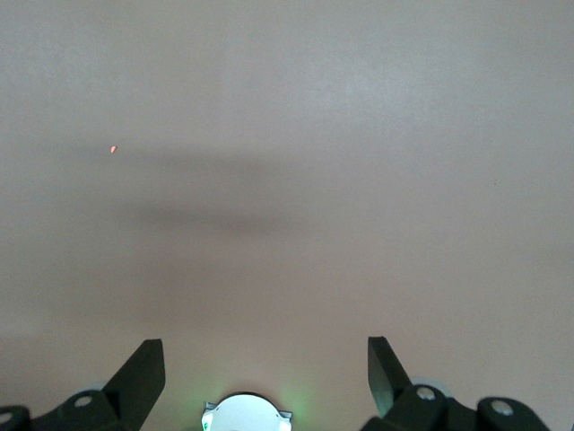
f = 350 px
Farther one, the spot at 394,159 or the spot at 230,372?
spot at 230,372
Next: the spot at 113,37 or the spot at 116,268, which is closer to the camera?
spot at 113,37
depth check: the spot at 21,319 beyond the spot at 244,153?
Yep.
